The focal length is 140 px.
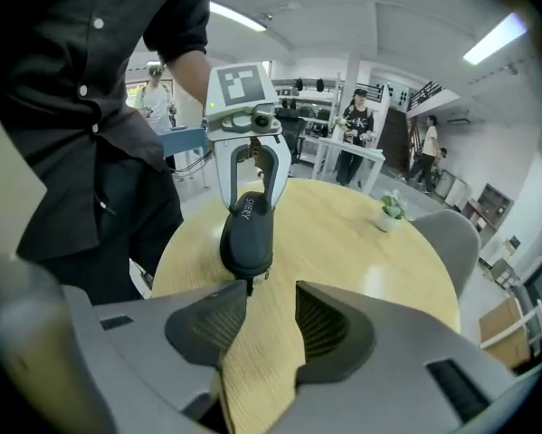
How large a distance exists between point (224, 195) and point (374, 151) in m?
2.04

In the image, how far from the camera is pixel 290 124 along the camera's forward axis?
1.88m

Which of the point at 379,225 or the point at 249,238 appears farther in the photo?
the point at 379,225

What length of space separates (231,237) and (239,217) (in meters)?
0.03

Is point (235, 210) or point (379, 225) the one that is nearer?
point (235, 210)

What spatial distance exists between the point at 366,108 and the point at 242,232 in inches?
94.06

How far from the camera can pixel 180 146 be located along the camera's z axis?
1463 mm

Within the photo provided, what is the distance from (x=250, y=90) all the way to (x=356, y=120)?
7.240 feet

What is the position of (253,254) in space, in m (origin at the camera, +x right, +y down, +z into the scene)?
(-0.019, 0.042, 0.151)

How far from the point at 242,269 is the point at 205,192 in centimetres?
218.0

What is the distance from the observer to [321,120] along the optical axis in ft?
7.83

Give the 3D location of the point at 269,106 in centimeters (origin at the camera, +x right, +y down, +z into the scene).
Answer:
(-0.2, -14.2, 14.7)

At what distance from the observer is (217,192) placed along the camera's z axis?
6.682ft

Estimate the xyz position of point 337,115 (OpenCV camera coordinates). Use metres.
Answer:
(1.524, -2.303, 2.499)

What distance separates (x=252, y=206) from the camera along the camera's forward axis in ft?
0.61

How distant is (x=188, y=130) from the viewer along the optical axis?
1.43m

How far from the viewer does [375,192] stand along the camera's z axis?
238.8 centimetres

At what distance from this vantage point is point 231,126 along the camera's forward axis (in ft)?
0.50

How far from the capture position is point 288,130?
1930mm

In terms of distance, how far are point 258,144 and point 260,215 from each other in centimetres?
10.0
